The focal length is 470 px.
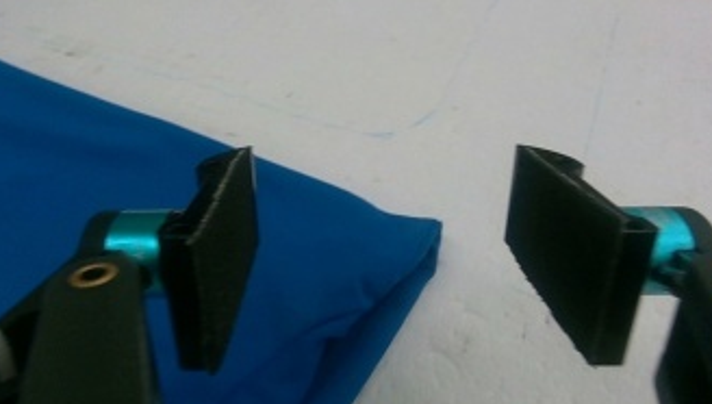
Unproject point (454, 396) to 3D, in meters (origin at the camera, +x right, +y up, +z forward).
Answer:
(0.031, -0.062, 0.153)

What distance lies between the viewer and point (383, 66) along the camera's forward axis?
10.34 inches

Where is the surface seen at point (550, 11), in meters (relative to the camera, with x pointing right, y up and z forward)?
(0.119, 0.116, 0.289)

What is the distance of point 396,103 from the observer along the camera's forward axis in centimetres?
24.2

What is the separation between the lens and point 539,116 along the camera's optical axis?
0.232 metres

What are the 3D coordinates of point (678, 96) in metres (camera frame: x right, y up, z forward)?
(0.159, 0.052, 0.236)

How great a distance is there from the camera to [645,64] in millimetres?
253

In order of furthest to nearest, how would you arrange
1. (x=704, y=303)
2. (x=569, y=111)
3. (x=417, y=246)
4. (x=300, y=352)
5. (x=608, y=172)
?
(x=569, y=111) → (x=608, y=172) → (x=417, y=246) → (x=300, y=352) → (x=704, y=303)

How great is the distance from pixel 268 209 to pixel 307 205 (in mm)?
17

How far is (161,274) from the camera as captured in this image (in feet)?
0.248

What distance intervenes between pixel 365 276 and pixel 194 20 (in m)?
0.227

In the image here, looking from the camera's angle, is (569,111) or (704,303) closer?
(704,303)

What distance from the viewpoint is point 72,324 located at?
5.8cm

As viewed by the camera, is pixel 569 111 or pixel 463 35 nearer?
pixel 569 111

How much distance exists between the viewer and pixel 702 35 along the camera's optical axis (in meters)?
0.266

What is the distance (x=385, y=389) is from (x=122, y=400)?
119 millimetres

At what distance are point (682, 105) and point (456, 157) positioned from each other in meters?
0.116

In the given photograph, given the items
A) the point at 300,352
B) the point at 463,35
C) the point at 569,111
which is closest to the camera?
the point at 300,352

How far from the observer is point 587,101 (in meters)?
0.237

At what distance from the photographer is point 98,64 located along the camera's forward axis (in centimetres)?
27.8

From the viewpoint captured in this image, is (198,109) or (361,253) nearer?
(361,253)

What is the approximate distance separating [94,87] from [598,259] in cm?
27.6

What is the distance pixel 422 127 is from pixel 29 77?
0.757ft
